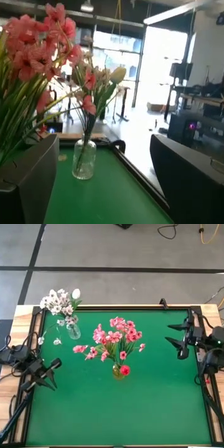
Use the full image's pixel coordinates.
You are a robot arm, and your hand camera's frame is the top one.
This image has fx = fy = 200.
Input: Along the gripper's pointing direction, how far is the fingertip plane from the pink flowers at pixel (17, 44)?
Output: Approximately 13.8 centimeters
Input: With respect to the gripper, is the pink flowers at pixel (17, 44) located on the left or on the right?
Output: Left
